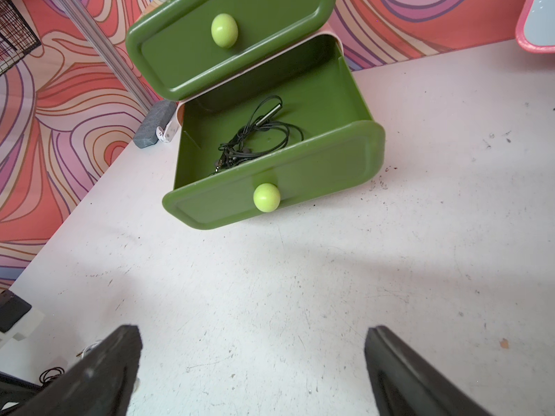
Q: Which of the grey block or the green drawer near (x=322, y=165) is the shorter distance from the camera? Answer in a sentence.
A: Of the grey block and the green drawer near (x=322, y=165), the lower depth value goes to the green drawer.
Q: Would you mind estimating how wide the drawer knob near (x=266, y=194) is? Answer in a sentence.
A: The true width of the drawer knob near (x=266, y=194) is 24 mm.
